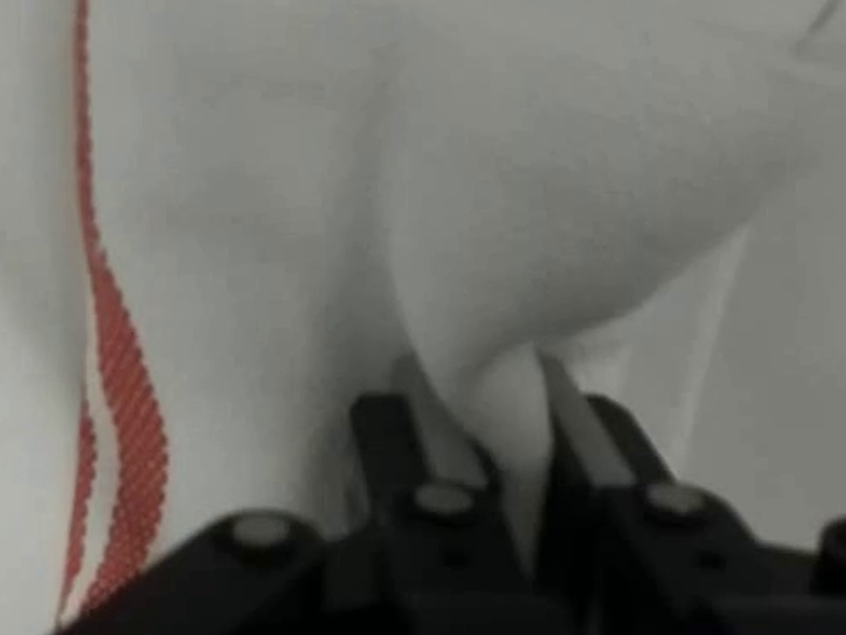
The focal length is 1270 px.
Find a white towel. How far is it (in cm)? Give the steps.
Location: (469, 68)
Endpoints: (78, 194), (752, 210)
Apparent span = sqrt((752 - 78)**2 + (210 - 194)**2) = 674 px
Physical span ~ 8.8 cm
Distance = focal length * physical span / apparent span = 1270 * 8.8 / 674 = 16.6 cm
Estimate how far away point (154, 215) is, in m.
0.17
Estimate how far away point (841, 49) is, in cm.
15.4
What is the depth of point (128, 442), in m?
0.18
